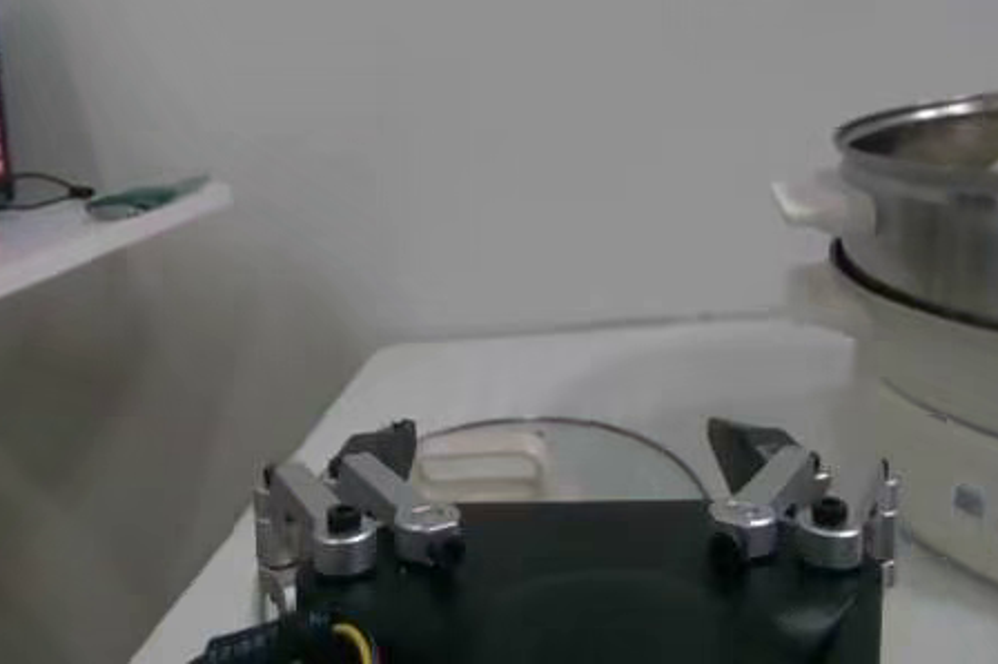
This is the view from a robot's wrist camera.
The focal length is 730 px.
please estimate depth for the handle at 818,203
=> Around 38.8 cm
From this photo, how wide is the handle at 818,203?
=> Around 4.9 cm
